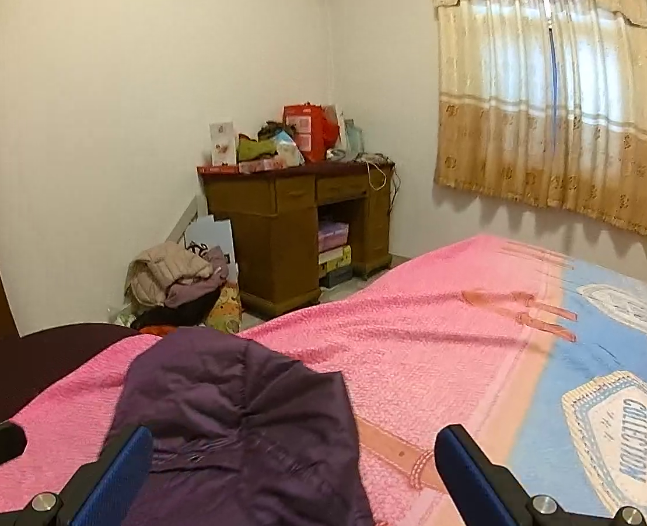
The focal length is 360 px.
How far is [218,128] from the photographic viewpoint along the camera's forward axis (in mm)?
1395

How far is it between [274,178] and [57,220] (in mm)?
855

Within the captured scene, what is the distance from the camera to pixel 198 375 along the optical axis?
20.5 centimetres

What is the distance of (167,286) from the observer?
1.28m

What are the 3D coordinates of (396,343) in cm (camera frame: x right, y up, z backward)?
(9.7, -10.4, -45.3)

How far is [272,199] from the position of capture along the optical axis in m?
1.31

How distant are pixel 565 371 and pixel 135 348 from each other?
589 mm

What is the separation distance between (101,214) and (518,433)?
4.797 feet

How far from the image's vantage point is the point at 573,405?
0.33 metres

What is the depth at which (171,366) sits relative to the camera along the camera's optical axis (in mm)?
210

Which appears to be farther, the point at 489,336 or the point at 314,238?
the point at 314,238

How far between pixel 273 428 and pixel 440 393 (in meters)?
0.26

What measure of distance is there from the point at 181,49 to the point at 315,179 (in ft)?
2.87

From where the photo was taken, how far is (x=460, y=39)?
1516mm

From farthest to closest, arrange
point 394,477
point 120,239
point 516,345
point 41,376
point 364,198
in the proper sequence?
1. point 364,198
2. point 120,239
3. point 516,345
4. point 41,376
5. point 394,477

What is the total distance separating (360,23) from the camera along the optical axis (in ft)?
5.97

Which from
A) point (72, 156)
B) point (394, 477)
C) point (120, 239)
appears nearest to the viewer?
point (394, 477)

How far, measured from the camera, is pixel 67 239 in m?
1.12

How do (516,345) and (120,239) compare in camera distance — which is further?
(120,239)

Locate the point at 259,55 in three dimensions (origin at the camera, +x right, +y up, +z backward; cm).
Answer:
(-30.2, 111.2, -162.7)

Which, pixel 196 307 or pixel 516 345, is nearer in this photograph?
pixel 516 345

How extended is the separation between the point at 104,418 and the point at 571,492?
47.3cm

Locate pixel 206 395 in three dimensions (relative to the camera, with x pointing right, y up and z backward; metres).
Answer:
(-0.069, -0.078, -0.192)
